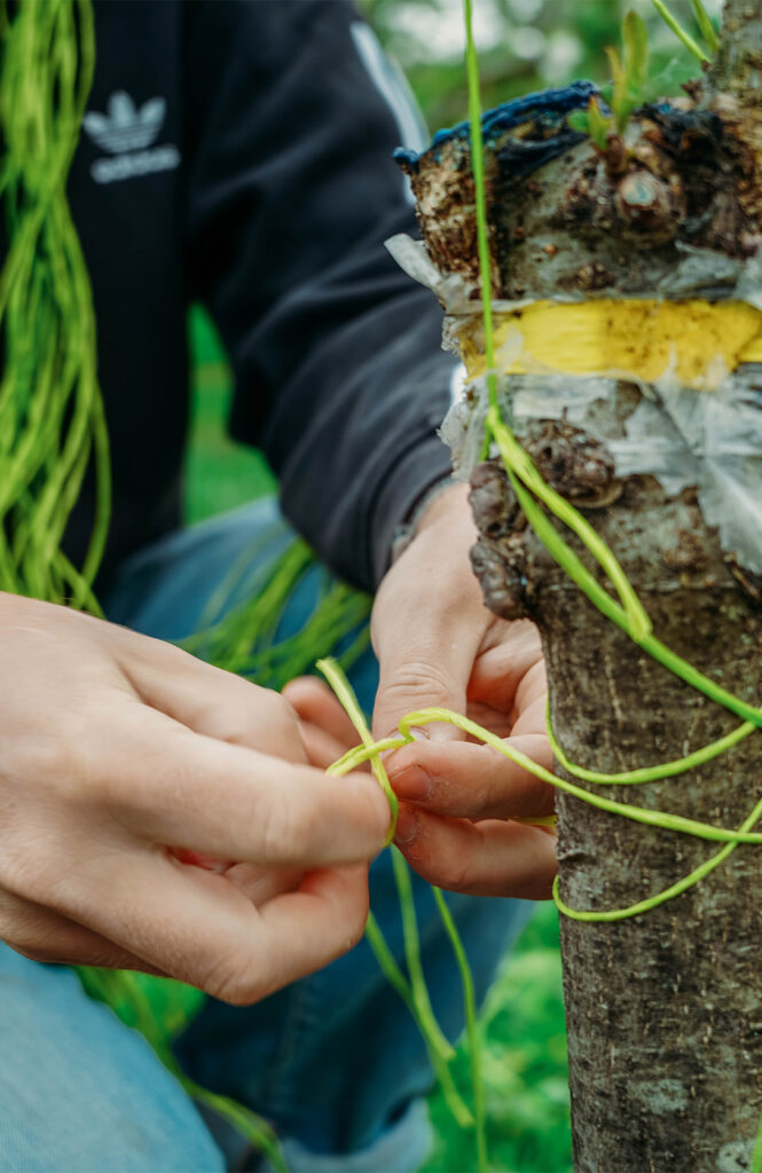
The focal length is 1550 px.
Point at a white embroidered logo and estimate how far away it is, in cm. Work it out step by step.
Pixel: (130, 139)
Edges: (112, 94), (142, 174)
Span in pixels = √((142 - 112)² + (174 - 94)²) = 85 px
True span ≈ 5.2 cm
Depth = focal length · true span / span in pixels = 1550 · 5.2 / 85 = 94.8 cm
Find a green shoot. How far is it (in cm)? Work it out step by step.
Pixel: (629, 69)
Edges: (620, 134), (635, 12)
Span in pixels = √((635 - 620)² + (134 - 12)²) = 123 px
True span ≈ 3.7 cm
Depth = focal length · true span / span in pixels = 1550 · 3.7 / 123 = 46.6 cm
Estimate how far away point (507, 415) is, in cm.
50.8
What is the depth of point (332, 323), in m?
0.94
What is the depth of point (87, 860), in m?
0.51
